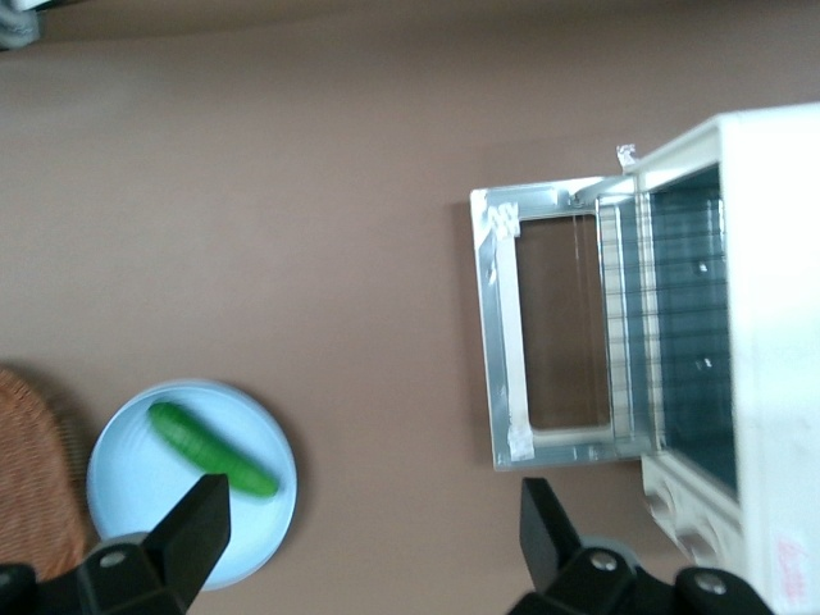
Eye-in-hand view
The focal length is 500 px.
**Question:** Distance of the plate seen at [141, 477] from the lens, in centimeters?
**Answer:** 54.9 cm

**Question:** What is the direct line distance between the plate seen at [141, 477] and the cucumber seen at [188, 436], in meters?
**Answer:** 0.098 m

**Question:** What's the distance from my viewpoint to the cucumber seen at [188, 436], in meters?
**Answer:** 0.513 m

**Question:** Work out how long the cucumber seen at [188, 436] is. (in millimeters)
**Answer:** 157 mm

